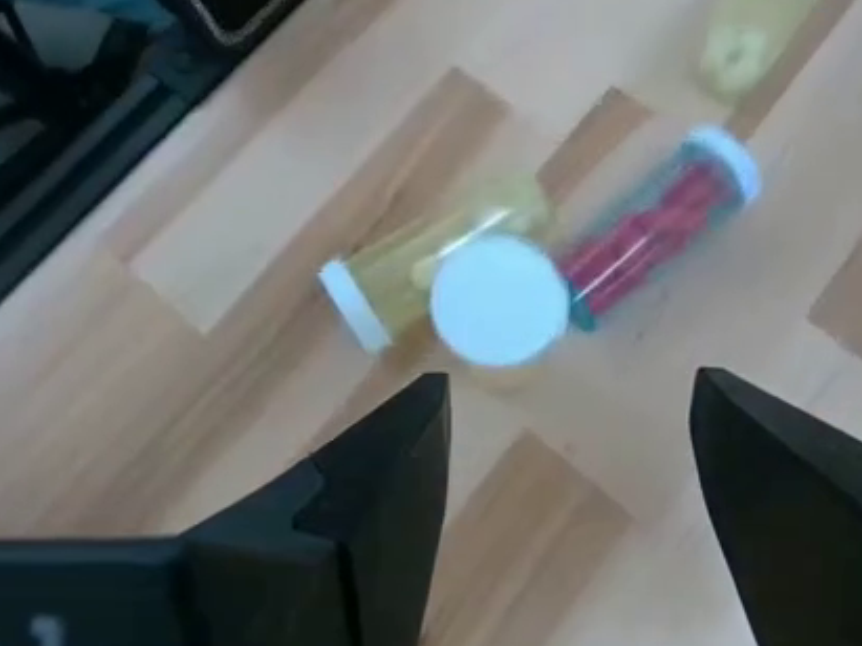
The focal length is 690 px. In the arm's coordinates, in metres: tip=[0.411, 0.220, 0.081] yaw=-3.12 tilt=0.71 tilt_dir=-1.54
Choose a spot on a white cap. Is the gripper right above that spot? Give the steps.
White cap: pixel (498, 288)
Where the gripper would land: (551, 457)
Gap right in the picture: about -0.012 m
Gap up in the picture: about 0.025 m
Picture right, in the arm's axes = (cos(yaw), sin(yaw)) = (cos(-3.12), sin(-3.12)) = (-1.000, -0.022)
Picture up, in the arm's axes = (-sin(yaw), cos(yaw)) = (0.022, -1.000)
Move = gap right * picture right + gap up * picture up = -0.012 * (-1.000, -0.022) + 0.025 * (0.022, -1.000) = (0.013, -0.025) m
New position = tip + move = (0.411, 0.220) + (0.013, -0.025) = (0.424, 0.195) m
Length of the move = sqrt(0.013^2 + (-0.025)^2) = 0.028 m
Lined up (within 0.02 m)? 0.028 >= 0.02, so no
